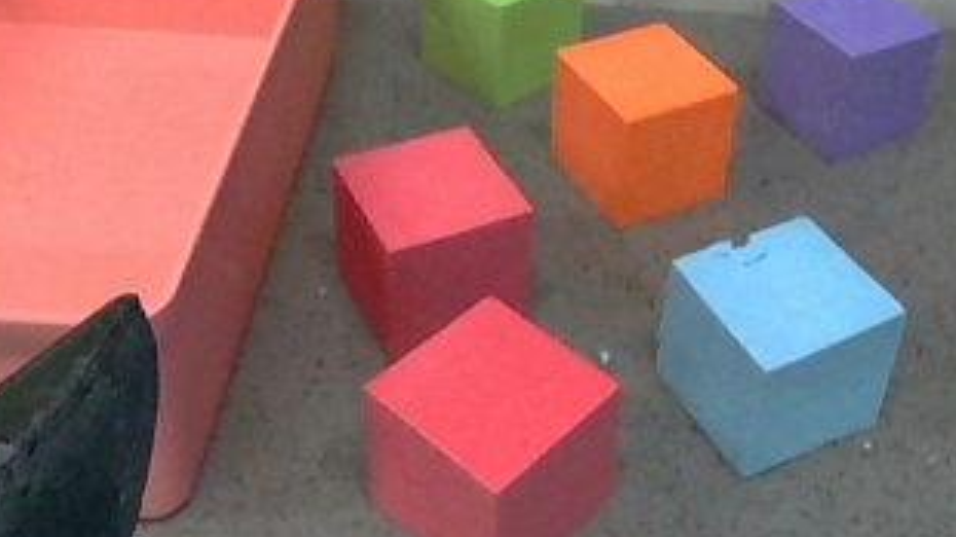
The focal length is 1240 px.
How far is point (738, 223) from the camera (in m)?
0.563
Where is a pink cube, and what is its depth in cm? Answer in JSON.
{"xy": [491, 427], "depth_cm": 37.7}
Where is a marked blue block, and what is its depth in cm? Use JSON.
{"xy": [778, 331], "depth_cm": 42.0}
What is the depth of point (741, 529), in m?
0.420
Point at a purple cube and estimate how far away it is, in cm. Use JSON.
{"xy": [846, 54], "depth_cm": 57.4}
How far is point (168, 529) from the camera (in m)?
0.408
